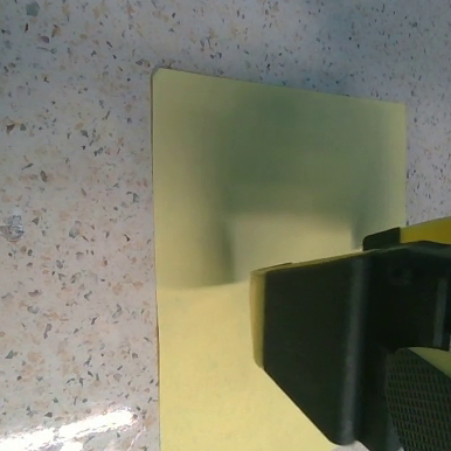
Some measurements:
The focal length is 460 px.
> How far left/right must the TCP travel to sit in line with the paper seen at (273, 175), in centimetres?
right by 4.9 centimeters
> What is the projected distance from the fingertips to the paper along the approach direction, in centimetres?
approximately 13.3 centimeters
